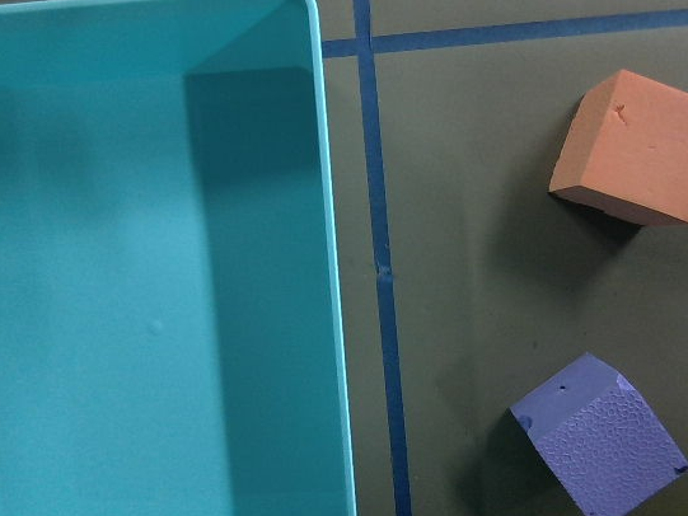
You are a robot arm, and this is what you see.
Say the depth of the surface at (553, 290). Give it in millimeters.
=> 356
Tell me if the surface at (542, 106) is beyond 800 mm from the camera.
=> Nope
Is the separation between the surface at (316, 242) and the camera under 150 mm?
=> Nope
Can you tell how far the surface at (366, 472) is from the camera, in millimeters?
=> 369
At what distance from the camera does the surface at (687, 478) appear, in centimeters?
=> 36.0
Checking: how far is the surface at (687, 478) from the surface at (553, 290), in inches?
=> 5.8
